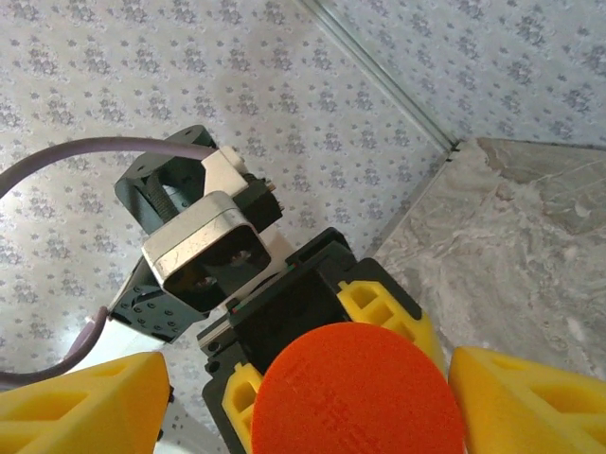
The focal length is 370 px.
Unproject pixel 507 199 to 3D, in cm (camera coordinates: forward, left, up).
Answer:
(64.3, -35.5, 5.0)

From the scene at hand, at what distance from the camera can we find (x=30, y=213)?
703 millimetres

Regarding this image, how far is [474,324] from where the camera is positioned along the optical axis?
55.4 cm

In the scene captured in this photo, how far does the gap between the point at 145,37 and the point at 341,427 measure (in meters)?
0.784

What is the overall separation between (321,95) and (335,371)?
783mm

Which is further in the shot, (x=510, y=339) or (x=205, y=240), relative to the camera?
(x=510, y=339)

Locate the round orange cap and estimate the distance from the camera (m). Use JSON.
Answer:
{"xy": [355, 392], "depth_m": 0.083}

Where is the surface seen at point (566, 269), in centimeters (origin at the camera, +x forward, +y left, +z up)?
(49.4, -35.4, -5.6)

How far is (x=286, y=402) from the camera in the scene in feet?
0.277

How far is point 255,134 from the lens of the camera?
785 millimetres

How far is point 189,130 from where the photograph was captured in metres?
0.240

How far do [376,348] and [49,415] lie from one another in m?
0.070

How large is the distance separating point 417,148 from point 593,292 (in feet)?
1.738

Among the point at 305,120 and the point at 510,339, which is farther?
the point at 305,120

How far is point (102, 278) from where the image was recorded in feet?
2.532

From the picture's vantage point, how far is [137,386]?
0.079 meters

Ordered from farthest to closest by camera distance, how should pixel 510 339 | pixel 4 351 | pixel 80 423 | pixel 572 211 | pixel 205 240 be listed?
pixel 4 351 > pixel 572 211 > pixel 510 339 > pixel 205 240 > pixel 80 423

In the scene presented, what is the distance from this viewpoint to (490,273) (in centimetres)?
58.3
